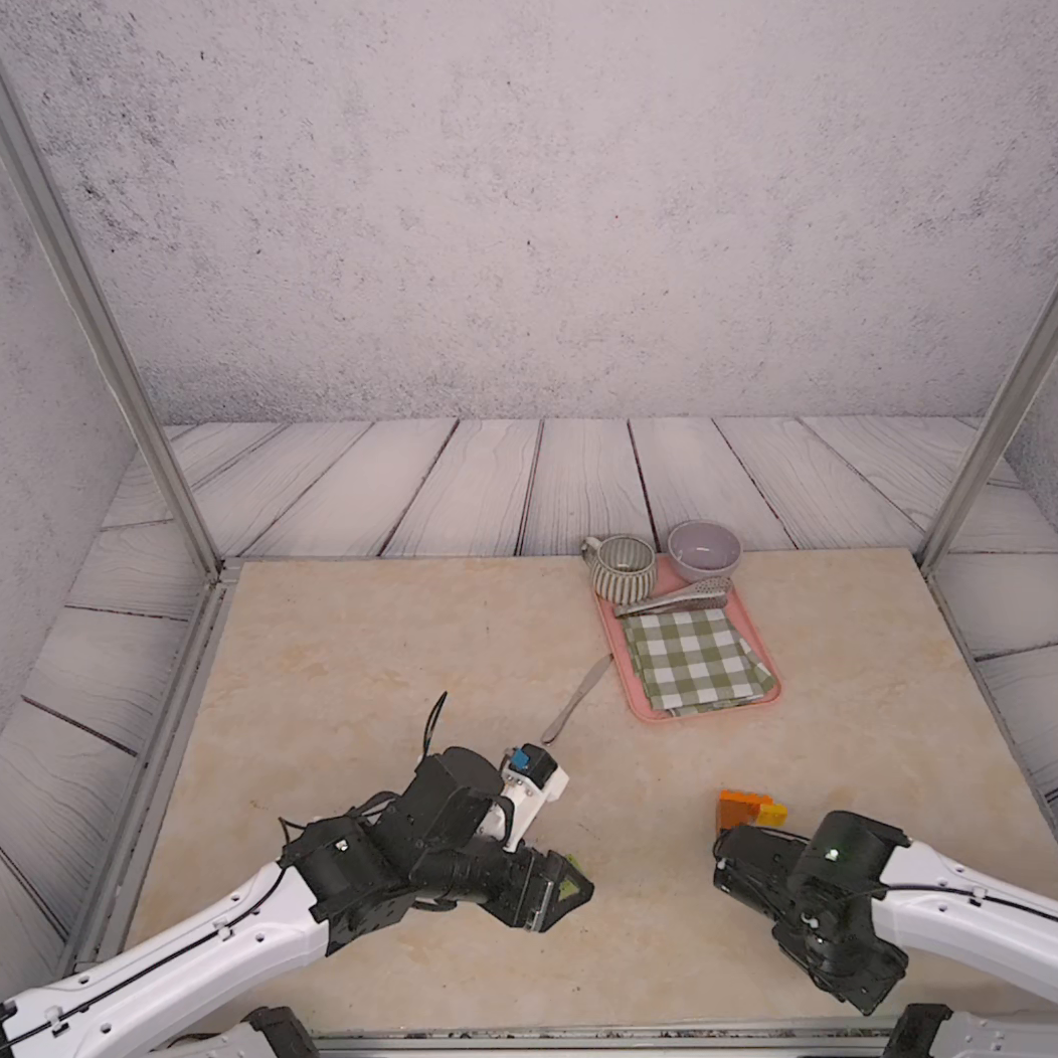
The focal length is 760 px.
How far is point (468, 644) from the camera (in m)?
1.135
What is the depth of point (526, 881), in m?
0.635
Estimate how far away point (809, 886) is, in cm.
56.5
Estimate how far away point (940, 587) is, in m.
1.259
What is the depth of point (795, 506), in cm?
120.7
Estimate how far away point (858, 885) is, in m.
0.539
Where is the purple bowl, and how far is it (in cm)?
(700, 551), 120.5 cm
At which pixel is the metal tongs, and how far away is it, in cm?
(694, 596), 112.6 cm
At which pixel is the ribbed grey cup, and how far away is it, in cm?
(624, 568), 112.9 cm
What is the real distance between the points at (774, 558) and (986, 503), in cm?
31.4
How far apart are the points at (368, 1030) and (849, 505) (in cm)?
99.7
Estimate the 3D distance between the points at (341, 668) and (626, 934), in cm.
53.7
